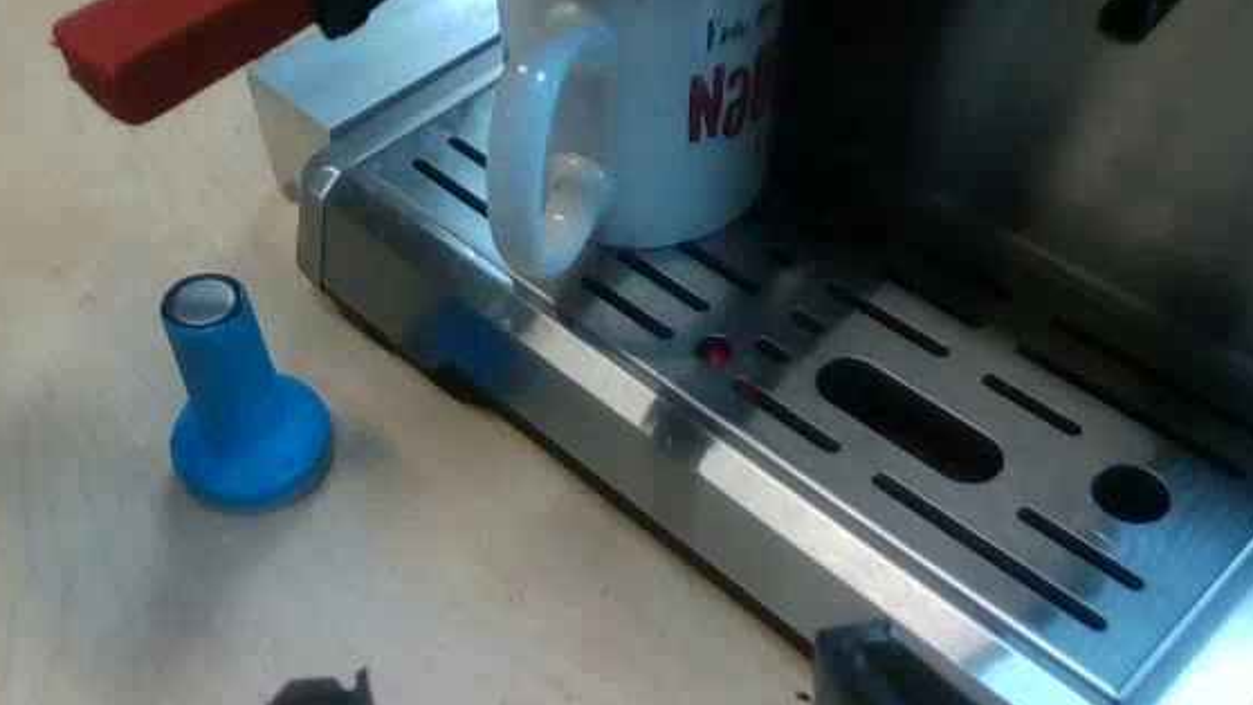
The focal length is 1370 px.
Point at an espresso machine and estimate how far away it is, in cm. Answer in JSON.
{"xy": [941, 398], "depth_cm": 37.3}
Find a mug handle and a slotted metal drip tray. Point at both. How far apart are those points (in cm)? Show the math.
Mug handle: at (537, 209), depth ≈ 35.8 cm
Slotted metal drip tray: at (883, 398), depth ≈ 38.1 cm
Difference in the image plane ≈ 10.7 cm
Depth difference = 38.1 - 35.8 = 2.3 cm
Distance = √(difference in the image plane² + depth difference²) = √(10.7² + 2.3²) = 10.9 cm
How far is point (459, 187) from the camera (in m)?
0.440
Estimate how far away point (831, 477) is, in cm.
35.8
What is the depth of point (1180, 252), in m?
0.369
